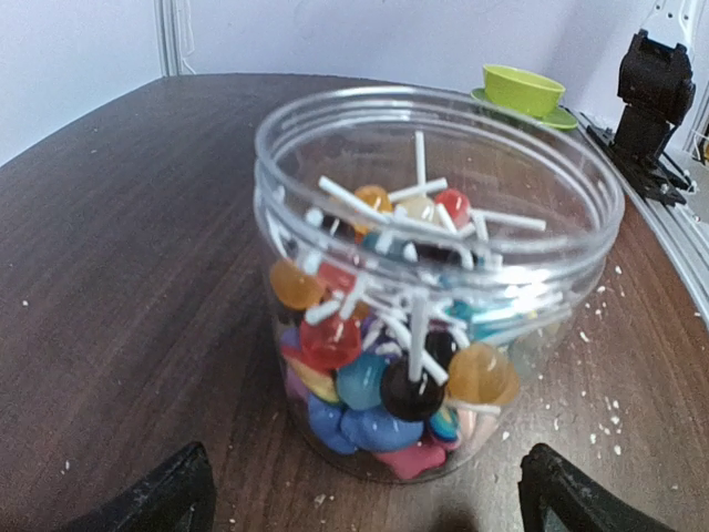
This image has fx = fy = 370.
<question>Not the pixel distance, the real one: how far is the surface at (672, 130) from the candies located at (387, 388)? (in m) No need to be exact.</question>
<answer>0.45</answer>
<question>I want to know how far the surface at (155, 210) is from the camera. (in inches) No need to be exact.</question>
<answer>9</answer>
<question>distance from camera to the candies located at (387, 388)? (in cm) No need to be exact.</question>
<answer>8</answer>
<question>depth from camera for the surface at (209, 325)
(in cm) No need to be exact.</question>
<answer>16</answer>
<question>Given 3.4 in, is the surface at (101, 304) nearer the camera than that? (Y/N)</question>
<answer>N</answer>
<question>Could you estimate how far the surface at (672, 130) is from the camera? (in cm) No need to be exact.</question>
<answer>30</answer>
